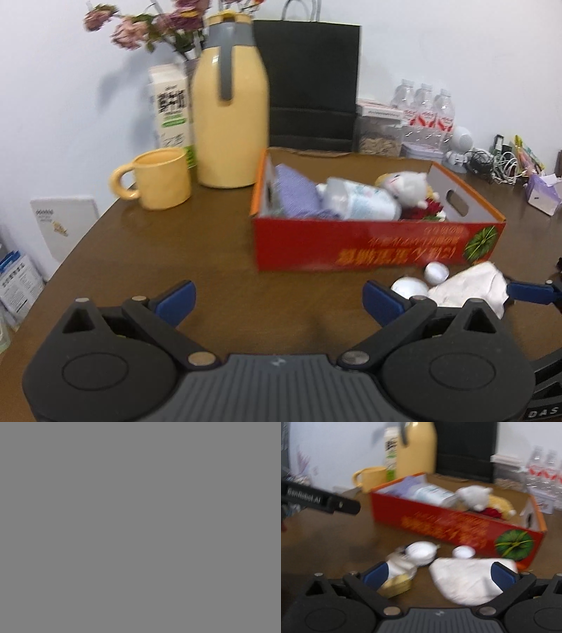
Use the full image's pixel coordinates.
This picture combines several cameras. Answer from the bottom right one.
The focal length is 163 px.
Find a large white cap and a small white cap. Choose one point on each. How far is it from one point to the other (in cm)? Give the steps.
Large white cap: at (420, 552), depth ≈ 23.1 cm
Small white cap: at (463, 551), depth ≈ 24.9 cm
Difference across the image ≈ 6.4 cm
Depth difference = 24.9 − 23.1 = 1.8 cm
Straight-line distance = √(difference across the image² + depth difference²) = √(6.4² + 1.8²) = 6.6 cm
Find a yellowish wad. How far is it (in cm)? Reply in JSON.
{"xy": [398, 580], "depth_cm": 17.7}
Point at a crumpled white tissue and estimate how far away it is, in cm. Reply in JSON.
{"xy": [468, 576], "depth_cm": 19.3}
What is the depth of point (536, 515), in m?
0.272
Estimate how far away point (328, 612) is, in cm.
4.5
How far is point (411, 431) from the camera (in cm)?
43.7
